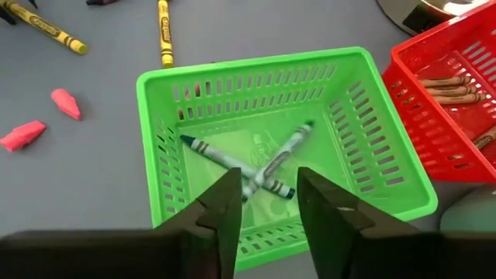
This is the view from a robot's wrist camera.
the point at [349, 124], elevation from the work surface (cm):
2.1
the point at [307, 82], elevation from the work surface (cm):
3.3
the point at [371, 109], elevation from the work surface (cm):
4.1
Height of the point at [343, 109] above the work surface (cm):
2.2
